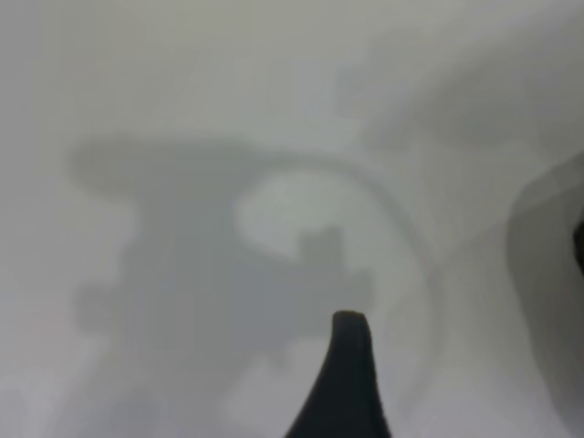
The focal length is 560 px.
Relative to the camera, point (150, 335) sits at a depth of 29.8cm.
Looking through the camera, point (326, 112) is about 30.8cm away.
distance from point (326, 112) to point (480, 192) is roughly 10.0cm
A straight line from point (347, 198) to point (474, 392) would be 13.5cm long.
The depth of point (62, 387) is 29.3cm.
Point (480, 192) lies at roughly 32.2cm from the camera.
